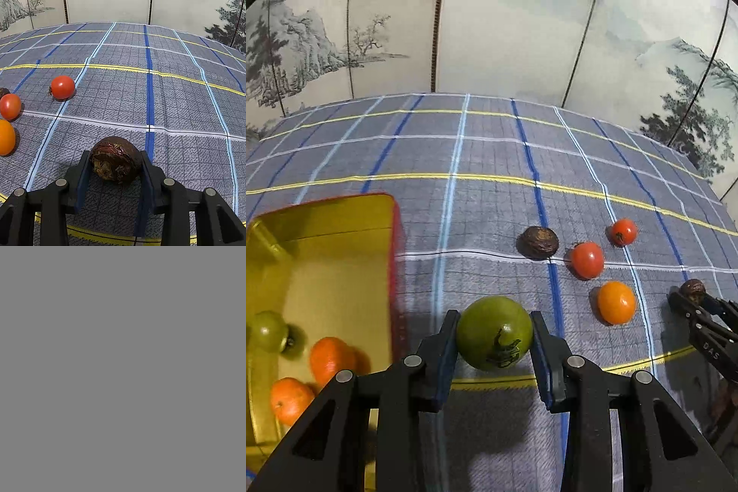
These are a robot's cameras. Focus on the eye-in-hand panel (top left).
how wide the dark brown wrinkled fruit near (x=115, y=162) is? I need it in inches.
1.5 inches
Along the viewing direction, how far away is the dark brown wrinkled fruit near (x=115, y=162)? I need it in inches.
3.6 inches
How far does the plaid cloth near (x=162, y=90) lie from the point of view of this shot? I need it in inches.
7.3 inches
